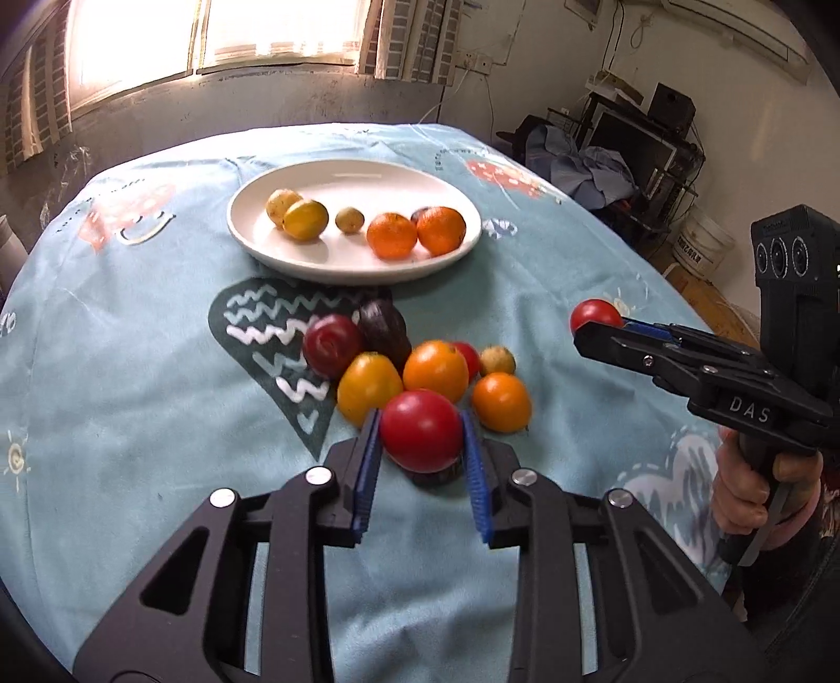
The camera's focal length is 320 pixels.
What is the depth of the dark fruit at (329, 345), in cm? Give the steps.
Real size: about 3.6 cm
Edges: (311, 367), (351, 320)
Apparent size = sqrt((351 - 311)^2 + (367 - 320)^2) = 62 px
Depth = focal length * real size / apparent size = 320 * 3.6 / 62 = 18.6 cm
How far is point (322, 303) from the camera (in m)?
0.233
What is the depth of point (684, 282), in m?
0.941
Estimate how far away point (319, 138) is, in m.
0.458
